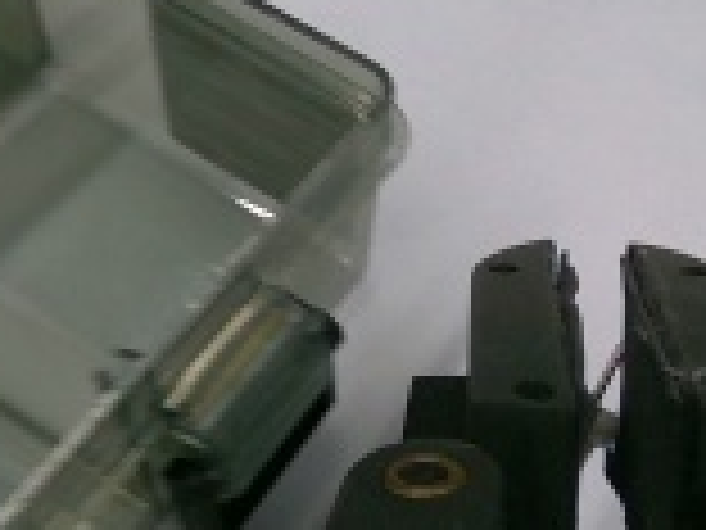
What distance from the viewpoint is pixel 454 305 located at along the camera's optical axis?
0.503 ft

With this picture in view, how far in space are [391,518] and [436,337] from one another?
0.082 metres

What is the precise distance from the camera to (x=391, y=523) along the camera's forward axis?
6.8 cm

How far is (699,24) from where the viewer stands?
192 millimetres

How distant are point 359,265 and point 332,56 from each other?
33mm

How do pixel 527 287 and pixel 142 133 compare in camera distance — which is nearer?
pixel 527 287

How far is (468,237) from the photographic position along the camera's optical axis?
0.161 m

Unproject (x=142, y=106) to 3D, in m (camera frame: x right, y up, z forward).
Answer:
(-0.032, 0.024, 0.163)

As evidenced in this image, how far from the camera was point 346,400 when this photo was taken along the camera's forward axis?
0.470 feet

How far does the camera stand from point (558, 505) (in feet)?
0.262

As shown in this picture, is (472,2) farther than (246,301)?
Yes

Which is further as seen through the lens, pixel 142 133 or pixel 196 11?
pixel 142 133

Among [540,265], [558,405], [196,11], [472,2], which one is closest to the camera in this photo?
[558,405]

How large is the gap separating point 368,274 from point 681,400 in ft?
0.272

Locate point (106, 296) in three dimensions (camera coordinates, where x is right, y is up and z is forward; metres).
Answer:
(-0.035, -0.005, 0.152)

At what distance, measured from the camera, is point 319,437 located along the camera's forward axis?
140 mm

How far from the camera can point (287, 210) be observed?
0.112 metres

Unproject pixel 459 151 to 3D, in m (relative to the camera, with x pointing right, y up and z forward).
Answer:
(0.019, 0.019, 0.171)

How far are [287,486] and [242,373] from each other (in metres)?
0.032

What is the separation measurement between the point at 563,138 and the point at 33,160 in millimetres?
87

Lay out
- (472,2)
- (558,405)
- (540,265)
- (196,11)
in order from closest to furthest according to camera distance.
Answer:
(558,405)
(540,265)
(196,11)
(472,2)

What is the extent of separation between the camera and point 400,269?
15.7 centimetres

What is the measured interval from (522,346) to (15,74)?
0.109 metres
